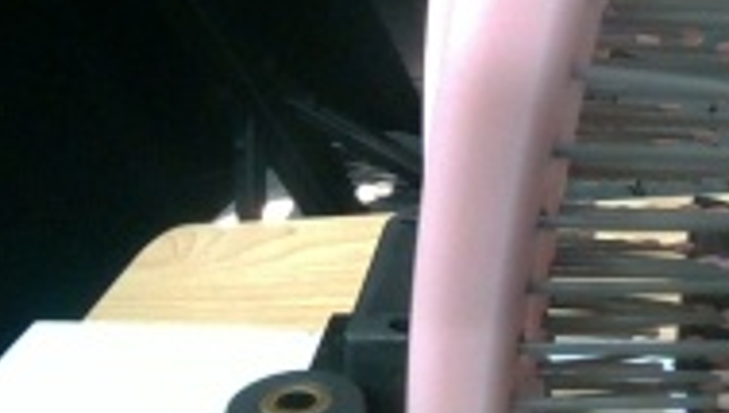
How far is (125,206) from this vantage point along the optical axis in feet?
4.311

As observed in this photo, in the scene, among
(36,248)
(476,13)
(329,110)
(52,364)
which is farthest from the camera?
(329,110)

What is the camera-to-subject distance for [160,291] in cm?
48.6

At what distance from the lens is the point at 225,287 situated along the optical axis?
0.458m

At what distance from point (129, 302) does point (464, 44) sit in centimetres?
45.6

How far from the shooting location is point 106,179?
129.0 cm

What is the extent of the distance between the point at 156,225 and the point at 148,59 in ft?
0.834

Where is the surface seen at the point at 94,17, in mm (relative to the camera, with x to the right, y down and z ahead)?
(-378, -270, 1276)

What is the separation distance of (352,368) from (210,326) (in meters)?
0.336

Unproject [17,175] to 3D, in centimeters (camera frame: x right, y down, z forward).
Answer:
(-44.7, -3.9, 118.1)

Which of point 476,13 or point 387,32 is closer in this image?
point 476,13

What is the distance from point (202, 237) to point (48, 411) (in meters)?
0.141

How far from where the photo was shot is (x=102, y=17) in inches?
50.50

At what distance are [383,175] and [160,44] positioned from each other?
0.433 m

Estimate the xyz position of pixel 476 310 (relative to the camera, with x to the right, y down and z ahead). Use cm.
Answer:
(0.9, 0.8, 6.4)

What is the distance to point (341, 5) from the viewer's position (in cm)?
131.9

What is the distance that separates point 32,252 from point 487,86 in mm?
1222

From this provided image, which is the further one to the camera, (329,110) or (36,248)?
(329,110)

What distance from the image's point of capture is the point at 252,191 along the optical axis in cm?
145.6

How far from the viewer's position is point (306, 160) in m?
1.470

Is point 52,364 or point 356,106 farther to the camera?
point 356,106

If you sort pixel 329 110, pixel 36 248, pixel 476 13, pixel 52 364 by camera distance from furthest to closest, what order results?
1. pixel 329 110
2. pixel 36 248
3. pixel 52 364
4. pixel 476 13

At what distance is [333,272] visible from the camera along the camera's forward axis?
1.376 ft
